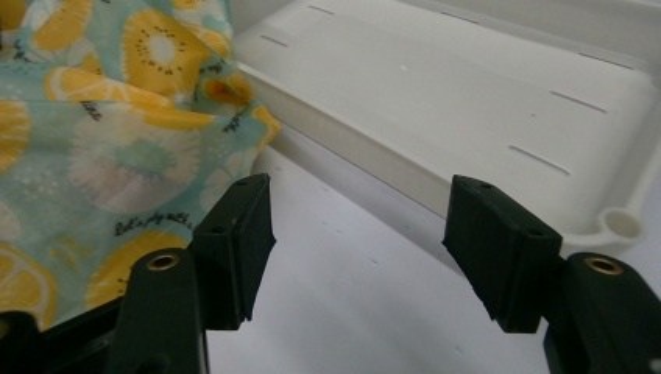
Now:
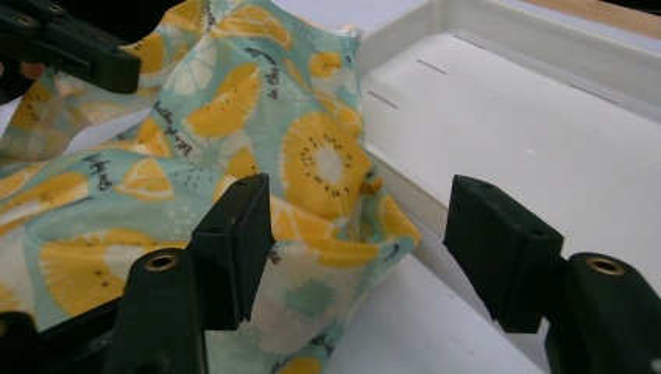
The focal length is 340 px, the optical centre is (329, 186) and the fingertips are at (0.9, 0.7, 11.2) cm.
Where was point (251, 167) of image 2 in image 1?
[97, 69]
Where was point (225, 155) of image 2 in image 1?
[73, 64]
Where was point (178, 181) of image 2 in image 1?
[8, 70]
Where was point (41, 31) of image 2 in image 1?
out of view
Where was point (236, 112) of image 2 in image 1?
[73, 21]
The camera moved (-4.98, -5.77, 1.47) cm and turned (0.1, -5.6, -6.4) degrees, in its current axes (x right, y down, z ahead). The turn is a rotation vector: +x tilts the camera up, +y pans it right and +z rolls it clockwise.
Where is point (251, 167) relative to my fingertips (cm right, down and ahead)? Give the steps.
In image 1: (97, 69)
Lens distortion: small
Without the rotation = (97, 69) rotated by (-0.1, 5.6, 6.4) degrees = (156, 54)
Shift in y = 54 - 167 = -113 px
Pixels from centre = 54 - 186 = -132 px
Depth = (focal length * move down - pixels from centre * move ahead) / shift = (340 * (-5.77) - (-132) * 1.47) / (-113) = (-1961.8 - (-194.04)) / (-113) = -1767.76 / (-113) = 15.6 cm
Right of the camera = (x - centre x) * depth / focal length = (251 - 329) * 15.6 / 340 = -3.6 cm
Down from the camera = (y - centre y) * depth / focal length = (167 - 186) * 15.6 / 340 = -0.9 cm
From the fingertips = (right, down, depth) - fingertips = (-3.6, -0.9, 15.6) - (0.9, 0.7, 11.2) = (-4.5, -1.6, 4.4) cm
Is that point where the fingertips would close? no
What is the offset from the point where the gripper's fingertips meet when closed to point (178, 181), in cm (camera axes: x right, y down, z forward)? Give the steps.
In image 1: (8, 70)
Lens distortion: small
Without the rotation = (8, 70) rotated by (-0.1, 5.6, 6.4) degrees = (79, 49)
Shift in y = 49 - 181 = -132 px
Pixels from centre = 49 - 186 = -137 px
Depth = (focal length * move down - pixels from centre * move ahead) / shift = (340 * (-5.77) - (-137) * 1.47) / (-132) = (-1961.8 - (-201.39)) / (-132) = -1760.41 / (-132) = 13.3 cm
Right of the camera = (x - centre x) * depth / focal length = (178 - 329) * 13.3 / 340 = -5.9 cm
Down from the camera = (y - centre y) * depth / focal length = (181 - 186) * 13.3 / 340 = -0.2 cm
From the fingertips = (right, down, depth) - fingertips = (-5.9, -0.2, 13.3) - (0.9, 0.7, 11.2) = (-6.8, -0.9, 2.1) cm
Is that point where the fingertips would close? no
